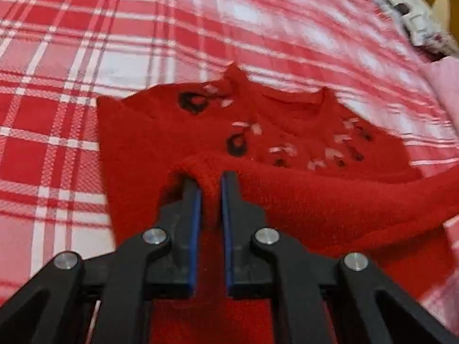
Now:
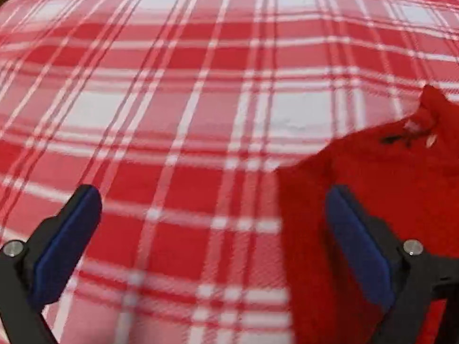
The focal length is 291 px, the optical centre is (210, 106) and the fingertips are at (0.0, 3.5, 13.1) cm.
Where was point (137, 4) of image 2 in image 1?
out of view
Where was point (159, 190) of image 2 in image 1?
[9, 114]
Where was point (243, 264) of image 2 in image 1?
[71, 174]
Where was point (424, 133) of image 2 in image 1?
[221, 96]
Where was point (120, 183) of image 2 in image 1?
out of view
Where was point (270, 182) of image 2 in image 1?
[94, 114]
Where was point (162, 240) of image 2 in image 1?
[10, 152]
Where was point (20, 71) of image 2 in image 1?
out of view
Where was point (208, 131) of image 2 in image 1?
[50, 72]
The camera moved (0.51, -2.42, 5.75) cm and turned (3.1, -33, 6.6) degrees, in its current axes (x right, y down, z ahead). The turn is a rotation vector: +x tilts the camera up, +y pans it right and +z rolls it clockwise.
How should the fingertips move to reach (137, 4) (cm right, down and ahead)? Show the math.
Match in image 1: out of view, so can't triangulate
Depth ≈ 32.5 cm
Right of the camera ≈ -8.7 cm
Down from the camera ≈ -12.2 cm
From the fingertips = (right, down, depth) - fingertips = (-8.7, -12.2, 32.5) - (0.0, 3.5, 13.1) = (-8.7, -15.7, 19.4) cm
Is that point where the fingertips would close? no
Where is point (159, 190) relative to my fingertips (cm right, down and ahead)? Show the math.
Match in image 1: (9, 114)
Lens distortion: significant, but it mostly cancels in the depth
With the camera's turn undone = (9, 114) rotated by (-3.1, 33, -6.6) degrees = (204, 138)
Parallax in y = 138 - 190 = -52 px
Pixels from centre = 138 - 106 = 32 px
Depth = (focal length × move down - pixels from centre × move ahead) / parallax = (291 × (-2.42) - 32 × 5.75) / (-52) = (-704.22 - 184) / (-52) = -888.22 / (-52) = 17.1 cm
Right of the camera ≈ -3.1 cm
Down from the camera ≈ 5.1 cm
From the fingertips = (right, down, depth) - fingertips = (-3.1, 5.1, 17.1) - (0.0, 3.5, 13.1) = (-3.1, 1.6, 4.0) cm
Is that point where the fingertips would close? no
